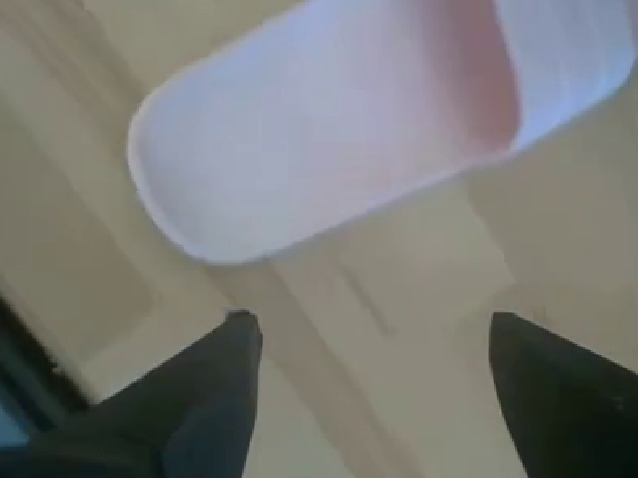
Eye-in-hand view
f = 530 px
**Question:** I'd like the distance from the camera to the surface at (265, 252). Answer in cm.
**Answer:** 23.8

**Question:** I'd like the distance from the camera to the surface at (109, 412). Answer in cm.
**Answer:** 6.3

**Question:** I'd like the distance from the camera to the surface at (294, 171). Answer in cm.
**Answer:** 23.6

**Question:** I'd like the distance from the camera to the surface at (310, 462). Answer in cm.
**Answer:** 24.8

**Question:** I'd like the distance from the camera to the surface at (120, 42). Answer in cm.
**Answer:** 22.3

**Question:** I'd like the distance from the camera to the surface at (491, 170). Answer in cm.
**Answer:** 24.8

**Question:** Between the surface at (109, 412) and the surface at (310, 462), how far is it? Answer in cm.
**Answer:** 20.5

